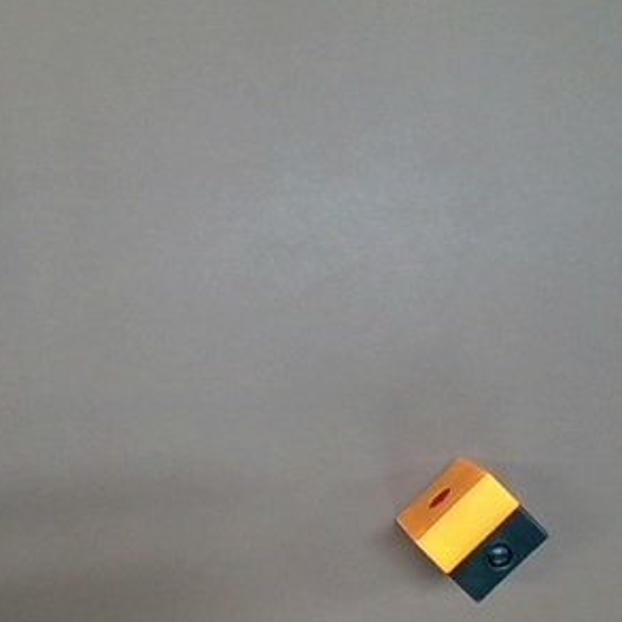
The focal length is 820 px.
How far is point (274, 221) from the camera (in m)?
0.626
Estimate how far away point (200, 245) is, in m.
0.629
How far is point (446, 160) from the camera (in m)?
0.620
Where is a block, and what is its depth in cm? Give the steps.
Pixel: (465, 521)
Edges: (432, 485), (512, 570)
Size in pixels = √((512 - 432)² + (570 - 485)²) = 117 px
Actual size ≈ 8.4 cm
Distance = focal length · actual size / size in pixels = 820 · 8.4 / 117 = 58.9 cm
